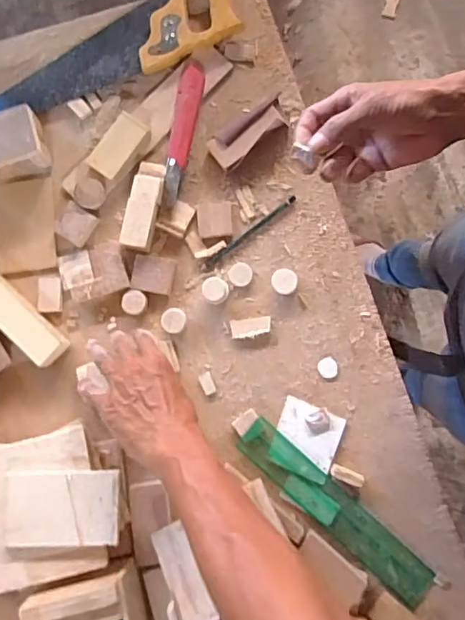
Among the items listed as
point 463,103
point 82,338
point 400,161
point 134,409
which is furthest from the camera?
point 82,338

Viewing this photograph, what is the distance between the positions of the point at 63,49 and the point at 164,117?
166 mm

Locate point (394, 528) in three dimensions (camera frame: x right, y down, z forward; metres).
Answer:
(0.179, 0.233, 0.646)

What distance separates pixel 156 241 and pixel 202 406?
0.666 ft

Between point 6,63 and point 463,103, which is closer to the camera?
point 463,103

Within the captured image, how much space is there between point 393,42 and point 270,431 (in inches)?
48.56

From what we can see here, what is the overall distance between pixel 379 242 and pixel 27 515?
104.5 centimetres

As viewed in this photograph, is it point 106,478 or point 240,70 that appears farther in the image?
point 240,70

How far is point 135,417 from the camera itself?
540 mm

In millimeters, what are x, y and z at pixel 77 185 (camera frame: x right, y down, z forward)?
(-189, -156, 670)

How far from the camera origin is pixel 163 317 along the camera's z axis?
66.0cm

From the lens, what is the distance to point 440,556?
0.64 meters

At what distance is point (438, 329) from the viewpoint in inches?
53.19

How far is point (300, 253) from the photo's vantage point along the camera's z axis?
0.67 m

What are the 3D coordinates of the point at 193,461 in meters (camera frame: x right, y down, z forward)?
(-0.032, 0.122, 0.490)

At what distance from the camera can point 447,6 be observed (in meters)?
1.41

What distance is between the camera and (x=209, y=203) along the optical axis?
67.6cm

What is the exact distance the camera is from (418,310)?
1.41 m

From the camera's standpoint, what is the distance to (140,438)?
1.744ft

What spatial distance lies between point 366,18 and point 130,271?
1.17m

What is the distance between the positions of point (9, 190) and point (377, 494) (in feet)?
1.86

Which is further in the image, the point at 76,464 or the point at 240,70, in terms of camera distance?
the point at 240,70

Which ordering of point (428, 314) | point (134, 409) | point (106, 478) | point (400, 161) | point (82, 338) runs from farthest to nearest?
1. point (428, 314)
2. point (82, 338)
3. point (106, 478)
4. point (134, 409)
5. point (400, 161)
